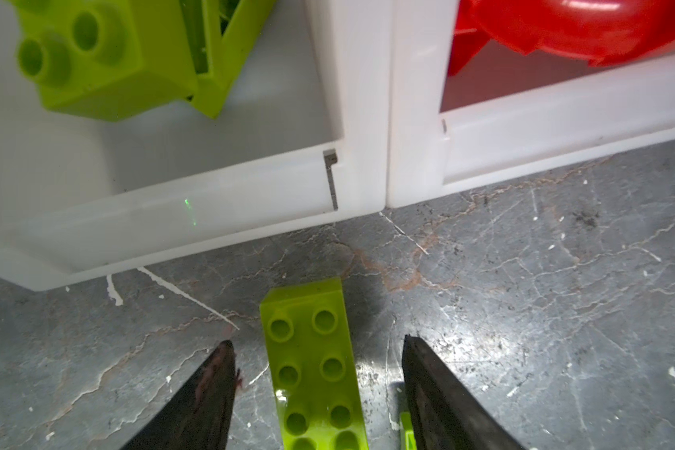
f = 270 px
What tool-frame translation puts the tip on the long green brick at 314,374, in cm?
left: 0.2 centimeters; down: 0.6 centimeters; back: 0.0 centimeters

